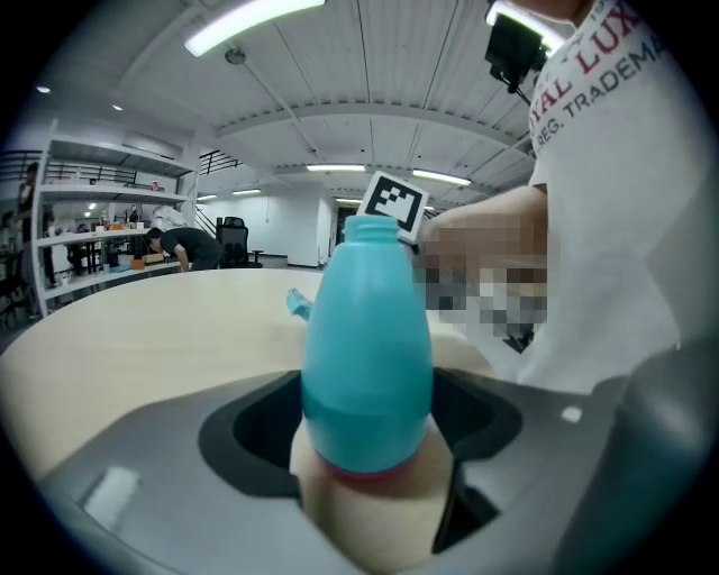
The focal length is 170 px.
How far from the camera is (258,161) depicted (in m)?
3.044

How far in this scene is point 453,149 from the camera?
92.11 inches

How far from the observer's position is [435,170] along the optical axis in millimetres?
3268

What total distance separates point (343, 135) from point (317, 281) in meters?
3.236

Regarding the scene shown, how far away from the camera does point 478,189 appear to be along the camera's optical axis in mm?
3438

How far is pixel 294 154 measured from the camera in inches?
119.58

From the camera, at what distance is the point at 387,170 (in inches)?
138.45

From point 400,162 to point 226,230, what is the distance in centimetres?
362.4

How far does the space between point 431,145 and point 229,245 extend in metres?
3.738

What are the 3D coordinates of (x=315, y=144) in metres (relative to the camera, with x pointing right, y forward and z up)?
(-0.943, 2.680, 2.847)

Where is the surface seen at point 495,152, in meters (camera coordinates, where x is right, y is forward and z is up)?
(2.304, 1.992, 2.365)

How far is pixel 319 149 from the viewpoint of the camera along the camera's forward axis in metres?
2.902

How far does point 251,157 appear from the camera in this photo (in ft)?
9.184

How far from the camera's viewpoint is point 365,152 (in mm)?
2941

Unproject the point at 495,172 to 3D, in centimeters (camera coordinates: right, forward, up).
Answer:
(281.6, 261.3, 246.2)
